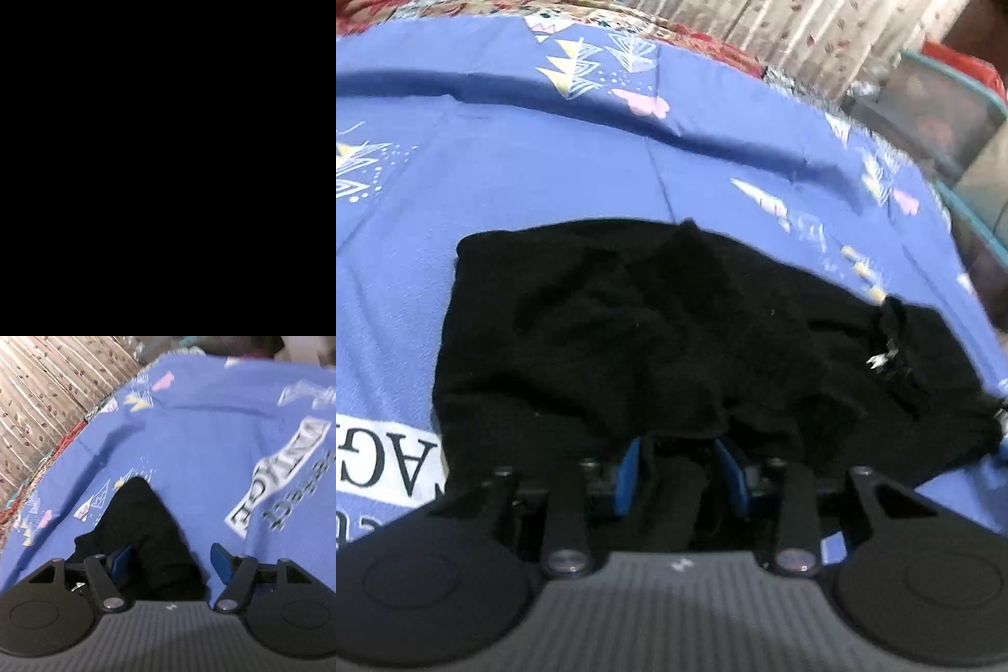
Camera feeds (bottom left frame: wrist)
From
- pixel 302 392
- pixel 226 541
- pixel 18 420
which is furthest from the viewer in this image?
pixel 18 420

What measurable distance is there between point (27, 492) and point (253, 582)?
81.1 centimetres

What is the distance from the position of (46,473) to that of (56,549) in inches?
11.26

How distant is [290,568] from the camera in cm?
7.5

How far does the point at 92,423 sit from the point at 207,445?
1.376 feet

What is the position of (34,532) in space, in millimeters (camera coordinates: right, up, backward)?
(-415, -88, -484)

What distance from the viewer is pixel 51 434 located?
3.340ft

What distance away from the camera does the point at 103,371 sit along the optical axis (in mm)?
944

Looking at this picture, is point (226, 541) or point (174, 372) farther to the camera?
point (174, 372)

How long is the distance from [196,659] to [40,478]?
0.720 metres

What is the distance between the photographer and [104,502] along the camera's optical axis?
366mm

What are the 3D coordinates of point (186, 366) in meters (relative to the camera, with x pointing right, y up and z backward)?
(0.051, 0.395, -0.446)

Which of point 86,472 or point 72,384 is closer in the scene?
point 86,472

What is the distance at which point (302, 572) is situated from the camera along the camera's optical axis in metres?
0.068

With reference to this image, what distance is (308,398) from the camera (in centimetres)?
18.2

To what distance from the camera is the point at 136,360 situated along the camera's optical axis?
964 millimetres

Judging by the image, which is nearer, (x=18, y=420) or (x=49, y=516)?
(x=49, y=516)

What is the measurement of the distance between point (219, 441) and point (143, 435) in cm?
24.1

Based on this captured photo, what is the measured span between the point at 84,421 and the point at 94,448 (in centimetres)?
30.7

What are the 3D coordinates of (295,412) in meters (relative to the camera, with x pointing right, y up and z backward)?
(0.164, 0.120, -0.187)

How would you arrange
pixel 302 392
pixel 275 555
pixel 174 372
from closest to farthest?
pixel 275 555 → pixel 302 392 → pixel 174 372

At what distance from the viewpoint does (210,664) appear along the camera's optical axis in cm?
3.1

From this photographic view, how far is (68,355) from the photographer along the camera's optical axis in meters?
0.781
